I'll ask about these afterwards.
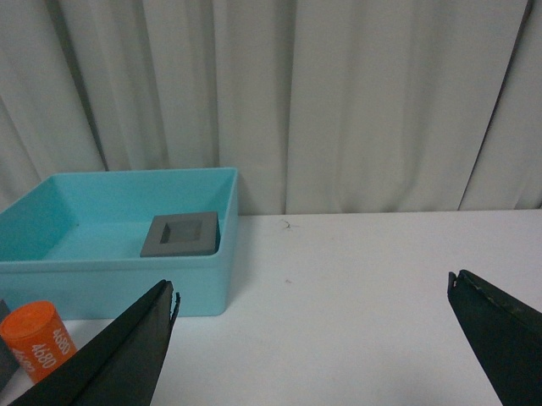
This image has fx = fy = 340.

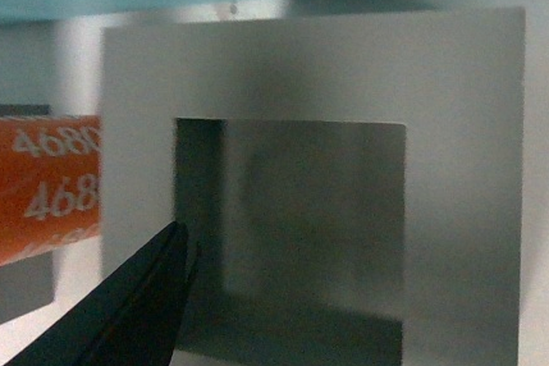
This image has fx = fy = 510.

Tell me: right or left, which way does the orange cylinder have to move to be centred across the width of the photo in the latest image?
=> right
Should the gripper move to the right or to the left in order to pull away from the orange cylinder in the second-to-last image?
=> right
